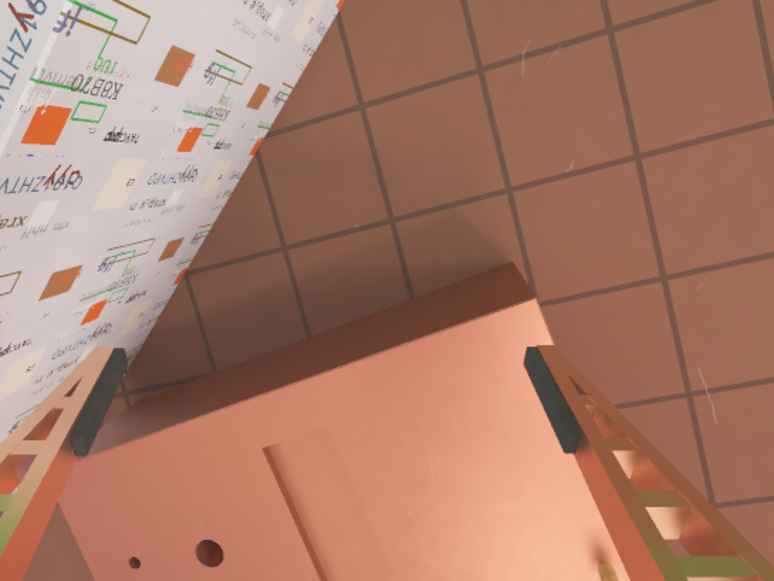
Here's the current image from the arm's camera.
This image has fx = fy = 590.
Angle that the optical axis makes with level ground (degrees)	77
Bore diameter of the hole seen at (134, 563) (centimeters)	0.5
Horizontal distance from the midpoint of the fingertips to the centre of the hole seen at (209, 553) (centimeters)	11.2
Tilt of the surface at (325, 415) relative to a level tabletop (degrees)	0
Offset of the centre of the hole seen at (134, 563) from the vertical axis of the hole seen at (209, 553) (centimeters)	3.0
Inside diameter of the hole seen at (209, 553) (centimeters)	1.1
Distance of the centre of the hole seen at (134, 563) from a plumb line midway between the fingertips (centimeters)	13.6
